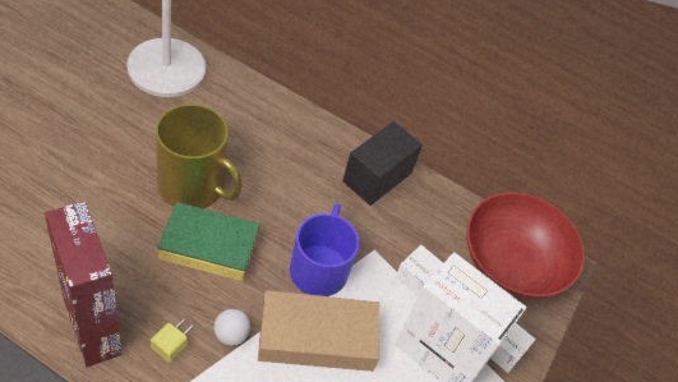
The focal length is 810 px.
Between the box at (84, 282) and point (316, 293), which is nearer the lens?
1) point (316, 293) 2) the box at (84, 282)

2

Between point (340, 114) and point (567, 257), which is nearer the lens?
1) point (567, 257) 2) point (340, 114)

1

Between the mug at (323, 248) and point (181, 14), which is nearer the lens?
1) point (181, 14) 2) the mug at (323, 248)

2

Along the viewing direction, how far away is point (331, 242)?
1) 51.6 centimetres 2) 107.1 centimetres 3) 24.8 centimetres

2

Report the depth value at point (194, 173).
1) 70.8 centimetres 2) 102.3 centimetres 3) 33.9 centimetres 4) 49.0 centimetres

2

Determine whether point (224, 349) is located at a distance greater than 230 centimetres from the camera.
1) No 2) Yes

1

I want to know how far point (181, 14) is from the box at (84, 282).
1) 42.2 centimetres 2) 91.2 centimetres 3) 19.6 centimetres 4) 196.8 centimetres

4

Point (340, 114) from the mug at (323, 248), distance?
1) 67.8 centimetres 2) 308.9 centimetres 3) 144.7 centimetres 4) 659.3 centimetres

3

